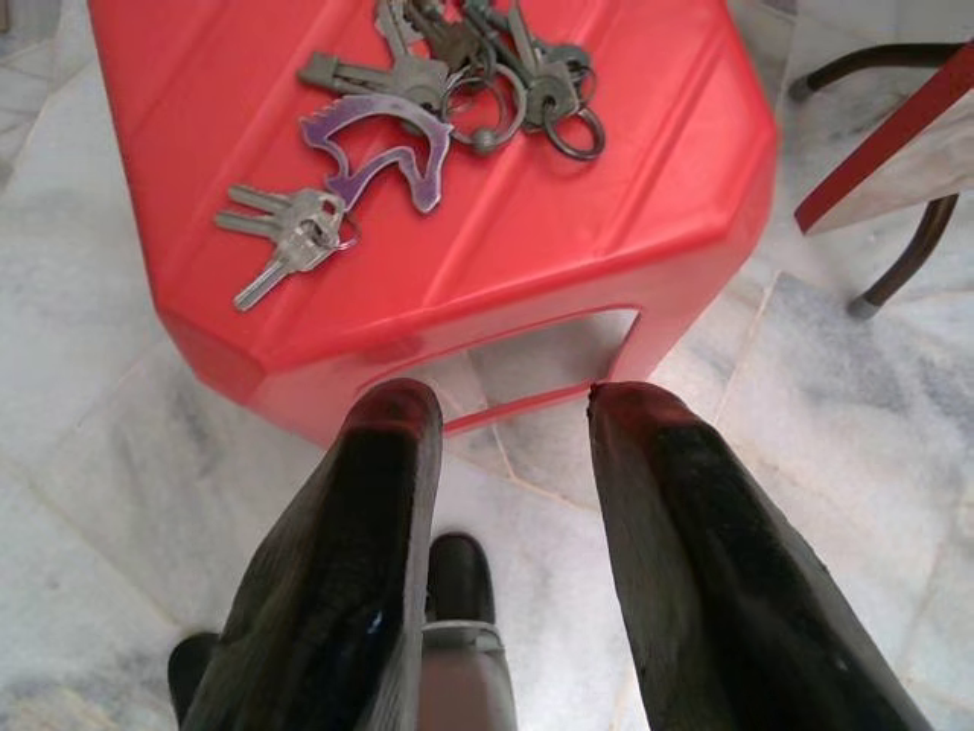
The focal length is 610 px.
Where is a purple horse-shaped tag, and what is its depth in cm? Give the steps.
Pixel: (381, 145)
Edges: (325, 150), (446, 155)
Apparent size = √((446 - 325)² + (155 - 150)²) = 121 px
Real size ≈ 4.7 cm
Depth = focal length × real size / apparent size = 610 × 4.7 / 121 = 23.7 cm
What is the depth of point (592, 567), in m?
0.64
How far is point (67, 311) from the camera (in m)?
0.70
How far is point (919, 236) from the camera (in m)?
0.58
